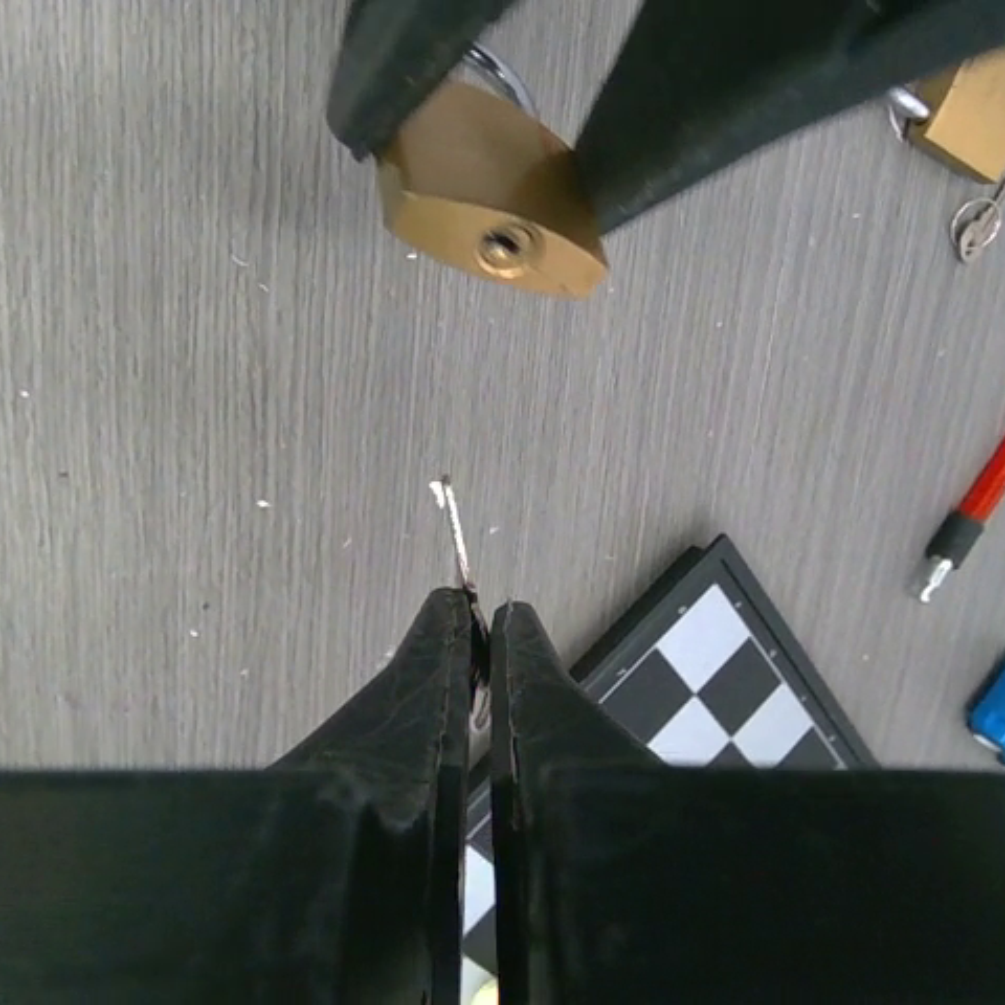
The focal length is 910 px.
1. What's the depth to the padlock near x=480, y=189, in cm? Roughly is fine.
13cm
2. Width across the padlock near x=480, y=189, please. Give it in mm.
35mm
